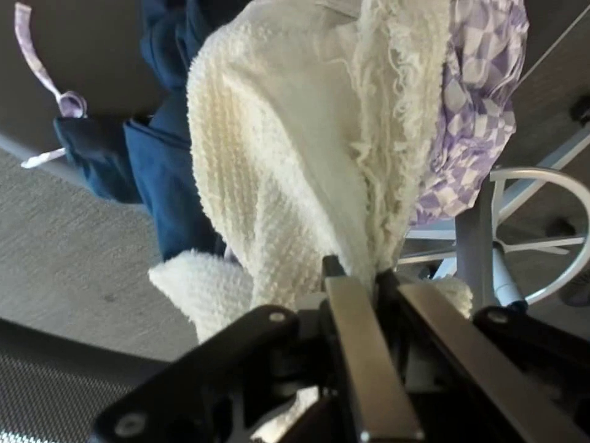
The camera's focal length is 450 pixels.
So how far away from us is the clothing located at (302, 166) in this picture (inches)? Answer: Looks like 6.3 inches.
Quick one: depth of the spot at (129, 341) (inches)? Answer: Depth: 70.9 inches.
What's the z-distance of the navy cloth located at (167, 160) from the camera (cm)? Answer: About 29.2 centimeters from the camera.
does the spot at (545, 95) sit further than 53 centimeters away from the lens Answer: yes
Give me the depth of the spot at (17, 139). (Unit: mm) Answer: That's 365 millimeters.
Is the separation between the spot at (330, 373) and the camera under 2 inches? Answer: no
